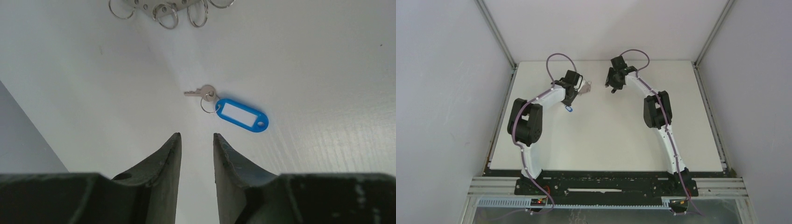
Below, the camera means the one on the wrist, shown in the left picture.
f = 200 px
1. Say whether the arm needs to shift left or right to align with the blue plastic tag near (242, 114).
right
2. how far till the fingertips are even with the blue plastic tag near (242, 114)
3 cm
